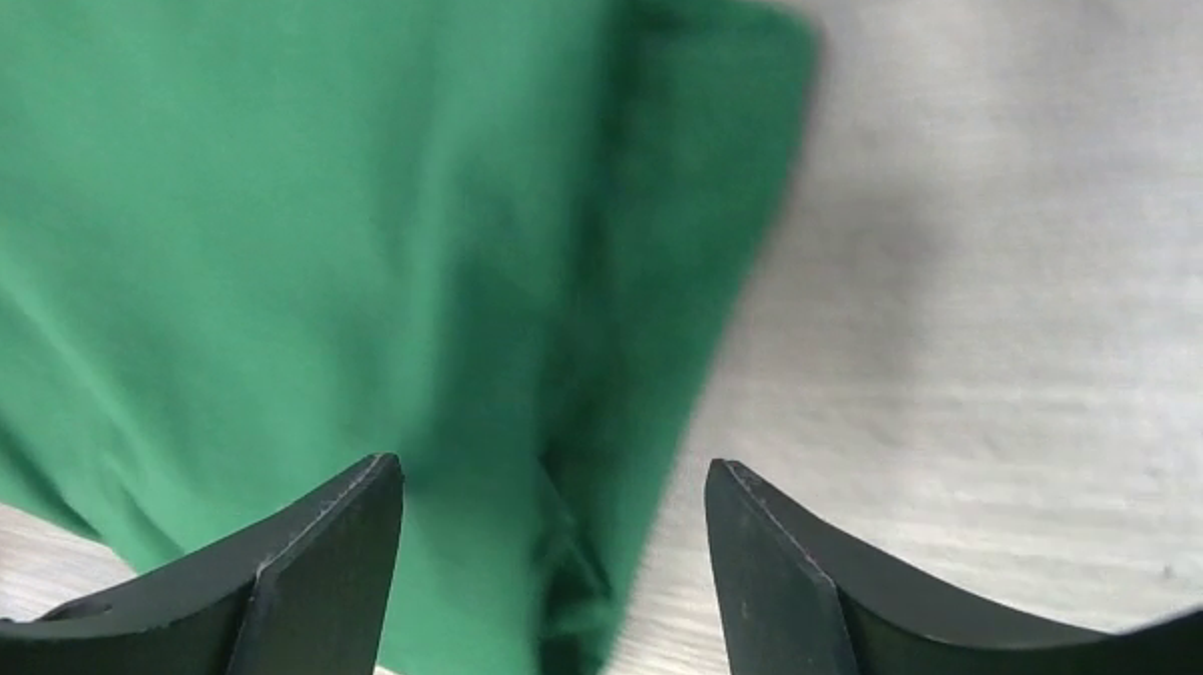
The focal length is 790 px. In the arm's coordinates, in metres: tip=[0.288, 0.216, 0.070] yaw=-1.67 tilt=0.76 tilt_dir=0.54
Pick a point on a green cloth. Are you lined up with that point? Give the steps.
Green cloth: pixel (295, 195)
Going straight down, the gripper lands at: (650, 411)
Error right in the image ≈ -0.074 m
Error up in the image ≈ 0.050 m
Image right, in the arm's axes = (cos(yaw), sin(yaw)) = (cos(-1.67), sin(-1.67)) = (-0.099, -0.995)
Image up, in the arm's axes = (-sin(yaw), cos(yaw)) = (0.995, -0.099)
Move = error right × image right + error up × image up = -0.074 × (-0.099, -0.995) + 0.050 × (0.995, -0.099) = (0.057, 0.069) m
Goal = tip + move = (0.288, 0.216) + (0.057, 0.069) = (0.345, 0.285) m
Length of the move = √(0.057² + 0.069²) = 0.089 m
Lined up (within 0.02 m)? 0.089 ≥ 0.02, so no
